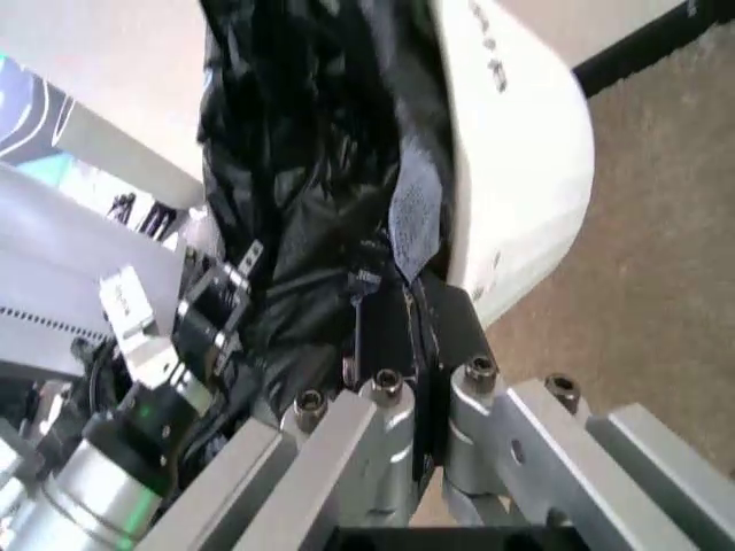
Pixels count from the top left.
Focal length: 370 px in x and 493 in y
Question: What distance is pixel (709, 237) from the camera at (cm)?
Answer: 42.4 cm.

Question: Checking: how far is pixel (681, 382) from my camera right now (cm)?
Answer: 40.4 cm from the camera.

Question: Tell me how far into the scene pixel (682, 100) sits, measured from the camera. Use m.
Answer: 0.479 m from the camera.

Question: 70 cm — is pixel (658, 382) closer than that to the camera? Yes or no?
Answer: Yes.

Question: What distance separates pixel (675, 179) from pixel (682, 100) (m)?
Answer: Estimated: 0.087 m.

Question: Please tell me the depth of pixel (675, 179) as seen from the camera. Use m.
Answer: About 0.461 m from the camera.

